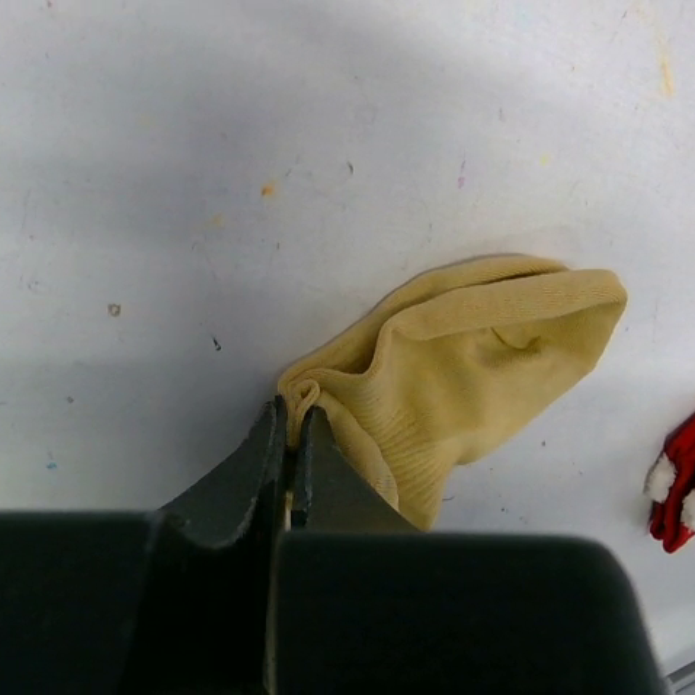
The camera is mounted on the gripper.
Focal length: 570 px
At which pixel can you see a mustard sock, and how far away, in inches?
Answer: (470,368), 6.3 in
